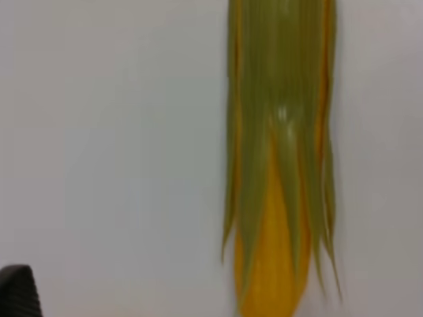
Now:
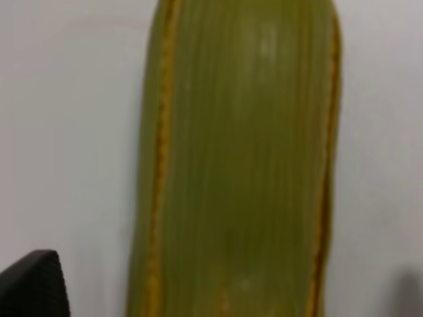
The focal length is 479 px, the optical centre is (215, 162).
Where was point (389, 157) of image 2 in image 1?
[389, 68]
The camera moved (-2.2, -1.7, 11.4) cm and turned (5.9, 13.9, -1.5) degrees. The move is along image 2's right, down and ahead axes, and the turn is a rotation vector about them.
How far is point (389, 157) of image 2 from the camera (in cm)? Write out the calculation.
Same point in image 1: (389, 68)
Lens distortion: small
Corrected for the turn = (389, 68) rotated by (-5.9, -13.9, 1.5) degrees = (266, 125)
Parallax in x = 266 - 389 = -123 px
Pixels from centre = 266 - 215 = 51 px
Depth = (focal length * move right - pixels from centre * move ahead) / parallax = (479 * (-2.2) - 51 * 11.4) / (-123) = (-1053.8 - 581.4) / (-123) = -1635.2 / (-123) = 13.3 cm
